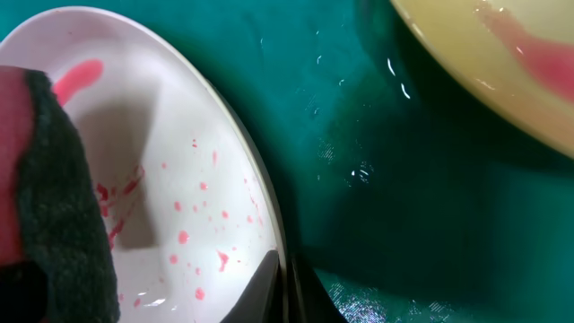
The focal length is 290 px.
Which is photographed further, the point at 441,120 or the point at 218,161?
the point at 218,161

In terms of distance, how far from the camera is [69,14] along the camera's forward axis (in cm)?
11.6

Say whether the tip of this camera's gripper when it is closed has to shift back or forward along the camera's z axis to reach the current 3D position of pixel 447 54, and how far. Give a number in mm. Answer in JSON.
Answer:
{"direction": "back", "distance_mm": 30}

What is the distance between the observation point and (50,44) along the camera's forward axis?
0.127m

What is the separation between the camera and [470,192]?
0.265 feet

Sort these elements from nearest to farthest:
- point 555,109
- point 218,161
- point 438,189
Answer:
point 555,109 < point 438,189 < point 218,161

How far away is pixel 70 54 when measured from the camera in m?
0.128

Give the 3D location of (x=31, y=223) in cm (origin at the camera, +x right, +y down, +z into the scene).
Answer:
(-7.7, 1.9, 8.7)

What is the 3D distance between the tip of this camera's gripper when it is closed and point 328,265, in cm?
1.6

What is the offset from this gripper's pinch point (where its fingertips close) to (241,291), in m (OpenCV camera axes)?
(-0.016, 0.014, 0.014)

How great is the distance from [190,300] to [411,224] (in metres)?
0.092

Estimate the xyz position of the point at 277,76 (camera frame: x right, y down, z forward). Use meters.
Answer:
(-0.002, -0.028, 0.099)

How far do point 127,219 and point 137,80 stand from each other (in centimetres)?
6.2

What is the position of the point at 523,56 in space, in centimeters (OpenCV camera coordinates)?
(5.4, -2.3, 6.5)

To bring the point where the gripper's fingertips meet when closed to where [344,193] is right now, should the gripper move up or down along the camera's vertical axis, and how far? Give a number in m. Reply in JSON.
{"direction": "up", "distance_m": 0.024}

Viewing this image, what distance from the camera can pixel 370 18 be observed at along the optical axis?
0.277ft

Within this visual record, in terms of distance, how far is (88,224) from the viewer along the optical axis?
9.9 centimetres

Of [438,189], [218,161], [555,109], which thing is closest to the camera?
[555,109]

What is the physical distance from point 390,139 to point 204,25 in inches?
3.08

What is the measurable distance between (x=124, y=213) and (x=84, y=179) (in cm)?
3.3

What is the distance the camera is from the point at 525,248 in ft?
0.254

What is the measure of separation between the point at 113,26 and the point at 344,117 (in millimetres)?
98

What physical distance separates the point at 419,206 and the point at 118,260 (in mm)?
134

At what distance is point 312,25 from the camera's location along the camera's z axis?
0.092 m

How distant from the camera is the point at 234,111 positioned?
106mm

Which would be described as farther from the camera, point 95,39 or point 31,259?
point 95,39

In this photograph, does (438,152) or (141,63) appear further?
(141,63)
